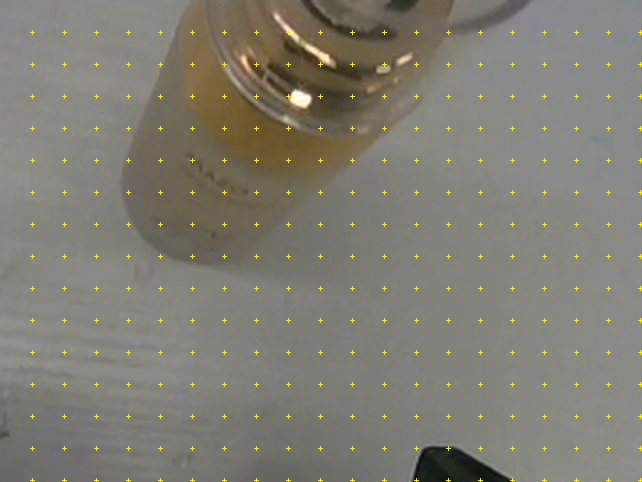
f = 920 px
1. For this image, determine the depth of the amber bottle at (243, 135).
Somewhere near 5in.
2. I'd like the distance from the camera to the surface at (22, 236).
It's roughly 8in from the lens.
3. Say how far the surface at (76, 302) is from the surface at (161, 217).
About 1in, straight-line.
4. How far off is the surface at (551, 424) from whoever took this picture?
Around 9in.
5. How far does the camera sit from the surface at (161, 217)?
Roughly 7in from the viewpoint.
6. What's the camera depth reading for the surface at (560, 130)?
It's 10in away.
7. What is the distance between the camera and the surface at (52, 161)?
8in.
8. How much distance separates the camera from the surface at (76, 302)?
Depth: 8in.
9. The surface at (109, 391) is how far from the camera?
Maybe 8in.
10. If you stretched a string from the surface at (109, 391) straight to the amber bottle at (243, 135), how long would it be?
Just about 3in.
